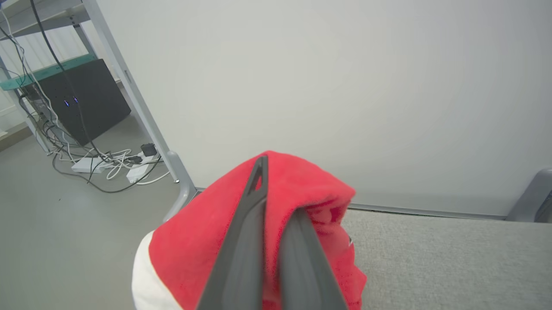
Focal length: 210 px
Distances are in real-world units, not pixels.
Question: Distance between the point at 387,16 and the point at 92,126 please
Round it.
Answer: 174 cm

Question: closer one? the point at 502,134 / the point at 440,13
Answer: The point at 440,13

Question: Depth of the point at 92,126 minus depth of the point at 475,202? Round it.
Answer: 89 cm

Question: Find the real distance, not the image one, between the point at 367,29 and the point at 440,13. Round it.
Answer: 11 cm

Question: Checking: how far is the point at 367,29 from my camera right now? Round it.
Answer: 35 cm

Question: What's the length of the vector from the point at 196,45 to the point at 502,134? Round it.
Answer: 64 cm

